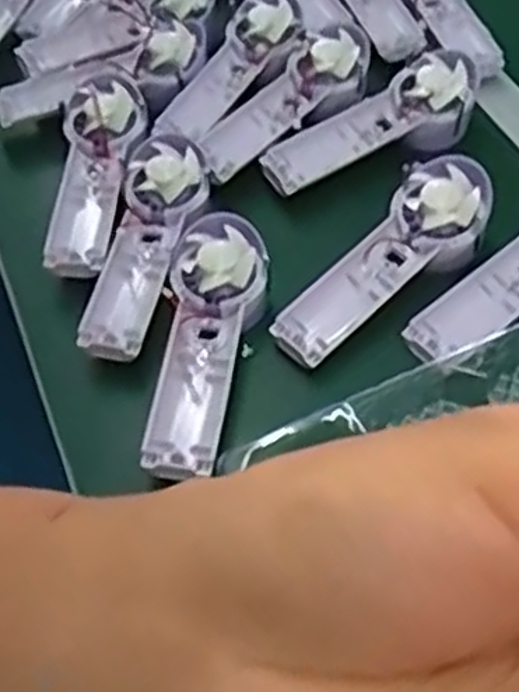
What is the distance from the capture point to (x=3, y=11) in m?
0.757

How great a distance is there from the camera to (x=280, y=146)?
25.54 inches

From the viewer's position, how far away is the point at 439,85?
0.652 meters

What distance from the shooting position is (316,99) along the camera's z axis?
678mm

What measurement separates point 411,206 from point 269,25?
0.222 m

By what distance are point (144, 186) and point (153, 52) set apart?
151 millimetres

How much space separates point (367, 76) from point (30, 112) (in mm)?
267

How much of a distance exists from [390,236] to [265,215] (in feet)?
0.311

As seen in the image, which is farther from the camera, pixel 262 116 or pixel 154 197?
pixel 262 116

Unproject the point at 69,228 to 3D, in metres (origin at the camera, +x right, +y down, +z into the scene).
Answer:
(-0.133, -0.083, 0.607)

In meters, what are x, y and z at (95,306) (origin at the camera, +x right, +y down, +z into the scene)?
(-0.105, -0.026, 0.559)

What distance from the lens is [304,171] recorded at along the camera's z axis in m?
0.638

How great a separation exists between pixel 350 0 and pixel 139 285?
346mm

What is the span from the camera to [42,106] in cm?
69.3

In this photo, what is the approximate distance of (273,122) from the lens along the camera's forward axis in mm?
671

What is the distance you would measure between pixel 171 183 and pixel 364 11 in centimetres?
27.0

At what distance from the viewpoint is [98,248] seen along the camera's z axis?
0.604 m

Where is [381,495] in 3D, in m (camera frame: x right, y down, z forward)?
(0.019, 0.023, 0.140)

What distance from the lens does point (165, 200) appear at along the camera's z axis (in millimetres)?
607
